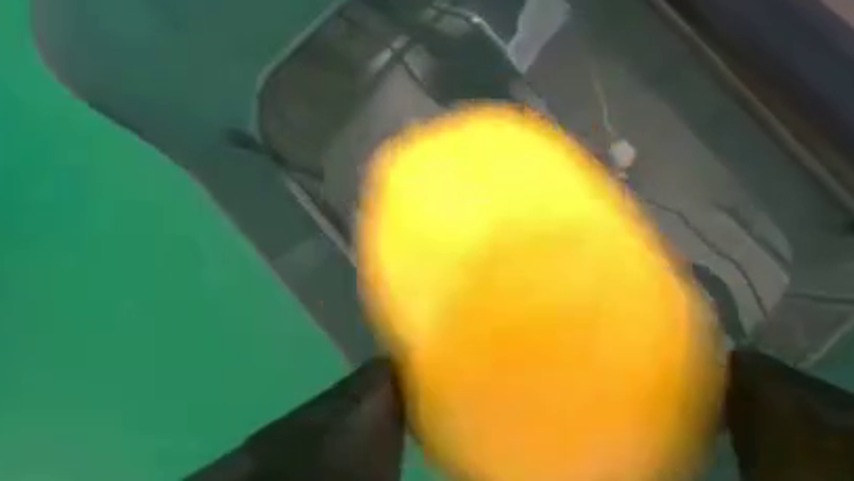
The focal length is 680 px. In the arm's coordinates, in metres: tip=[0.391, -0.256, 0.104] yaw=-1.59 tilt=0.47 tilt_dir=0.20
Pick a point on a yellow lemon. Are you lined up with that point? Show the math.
Yellow lemon: at (540, 314)
Where the gripper would land: (552, 387)
Error right in the image ≈ -0.001 m
Error up in the image ≈ 0.011 m
Image right, in the arm's axes = (cos(yaw), sin(yaw)) = (cos(-1.59), sin(-1.59)) = (-0.019, -1.000)
Image up, in the arm's axes = (-sin(yaw), cos(yaw)) = (1.000, -0.019)
Move = error right × image right + error up × image up = -0.001 × (-0.019, -1.000) + 0.011 × (1.000, -0.019) = (0.011, 0.001) m
Goal = tip + move = (0.391, -0.256) + (0.011, 0.001) = (0.402, -0.255) m
Length of the move = √(0.011² + 0.001²) = 0.011 m
Lined up (within 0.02 m)? 0.011 < 0.02, so yes
